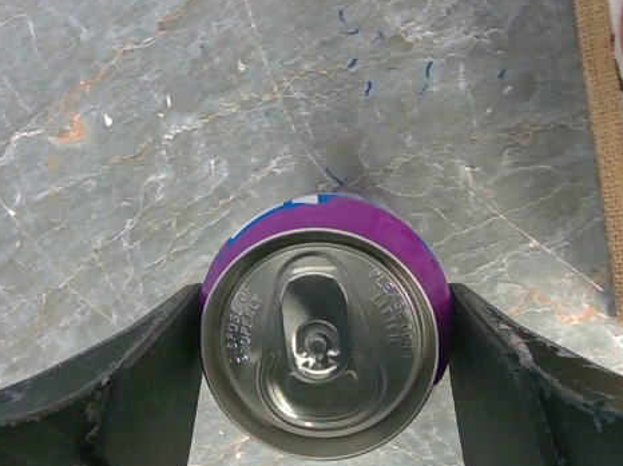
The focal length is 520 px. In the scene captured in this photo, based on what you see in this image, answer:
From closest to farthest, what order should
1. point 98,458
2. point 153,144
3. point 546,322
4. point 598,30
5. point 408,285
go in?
point 98,458 → point 408,285 → point 598,30 → point 546,322 → point 153,144

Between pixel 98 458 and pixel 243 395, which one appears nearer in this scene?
pixel 98 458

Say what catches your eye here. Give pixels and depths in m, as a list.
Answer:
- purple can (321, 337): 0.115 m

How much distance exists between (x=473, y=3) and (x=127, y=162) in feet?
0.58

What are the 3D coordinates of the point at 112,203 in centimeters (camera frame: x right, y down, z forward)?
(-9.8, -1.5, 26.2)

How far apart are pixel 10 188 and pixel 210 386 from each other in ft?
0.68

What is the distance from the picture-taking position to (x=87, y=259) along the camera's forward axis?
26.8 centimetres

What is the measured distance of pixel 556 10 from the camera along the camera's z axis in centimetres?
21.4

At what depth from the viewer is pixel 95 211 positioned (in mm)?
265

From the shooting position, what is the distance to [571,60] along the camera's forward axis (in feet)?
0.71

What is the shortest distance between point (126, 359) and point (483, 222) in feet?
0.58

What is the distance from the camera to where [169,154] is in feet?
0.83

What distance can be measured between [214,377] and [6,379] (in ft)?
0.72

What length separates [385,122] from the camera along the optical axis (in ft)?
0.76

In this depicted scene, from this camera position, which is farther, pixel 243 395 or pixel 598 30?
pixel 598 30

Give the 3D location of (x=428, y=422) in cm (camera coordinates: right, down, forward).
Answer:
(5.5, 8.9, 24.3)

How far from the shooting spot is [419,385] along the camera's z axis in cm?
11.6

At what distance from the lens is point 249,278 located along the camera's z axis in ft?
0.39
